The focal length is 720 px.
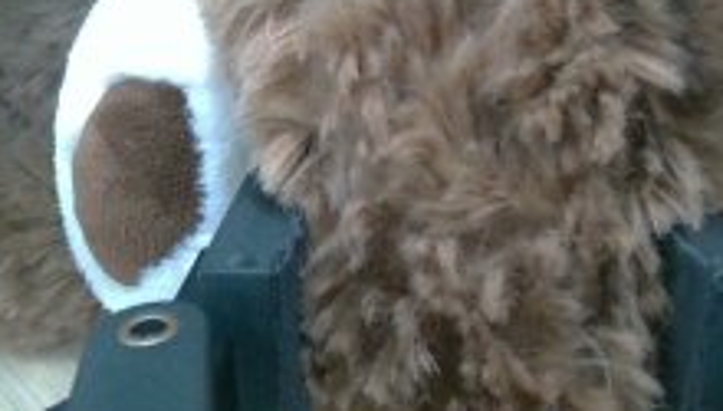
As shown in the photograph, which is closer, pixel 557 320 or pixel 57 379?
pixel 557 320

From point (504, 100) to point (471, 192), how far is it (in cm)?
1.1

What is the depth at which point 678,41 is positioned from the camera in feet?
0.245

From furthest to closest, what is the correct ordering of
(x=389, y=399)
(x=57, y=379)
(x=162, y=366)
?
(x=57, y=379)
(x=389, y=399)
(x=162, y=366)

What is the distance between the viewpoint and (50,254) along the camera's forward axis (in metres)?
0.183

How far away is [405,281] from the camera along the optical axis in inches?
3.13

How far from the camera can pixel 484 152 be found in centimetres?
7.8

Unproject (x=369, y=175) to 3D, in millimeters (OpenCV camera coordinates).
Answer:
(1, -3, 79)

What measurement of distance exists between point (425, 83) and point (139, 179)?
1.81 inches

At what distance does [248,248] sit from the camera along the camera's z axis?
7.6 centimetres

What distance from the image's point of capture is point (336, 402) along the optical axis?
85 mm

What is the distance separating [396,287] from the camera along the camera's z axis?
80 millimetres

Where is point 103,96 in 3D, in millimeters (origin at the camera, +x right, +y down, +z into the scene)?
(-37, -16, 104)

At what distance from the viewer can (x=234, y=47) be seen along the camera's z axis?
0.290 feet

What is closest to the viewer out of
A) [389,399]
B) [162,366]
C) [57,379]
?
[162,366]

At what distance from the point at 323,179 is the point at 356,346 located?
0.019m

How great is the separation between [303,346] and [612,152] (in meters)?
0.041

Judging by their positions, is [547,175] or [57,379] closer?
[547,175]

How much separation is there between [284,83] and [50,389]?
128 millimetres

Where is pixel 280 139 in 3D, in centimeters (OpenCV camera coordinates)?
(-0.9, -0.8, 8.4)

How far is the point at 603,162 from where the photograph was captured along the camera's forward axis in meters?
0.076

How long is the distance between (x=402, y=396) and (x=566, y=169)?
3.2 centimetres

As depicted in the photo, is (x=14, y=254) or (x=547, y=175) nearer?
(x=547, y=175)
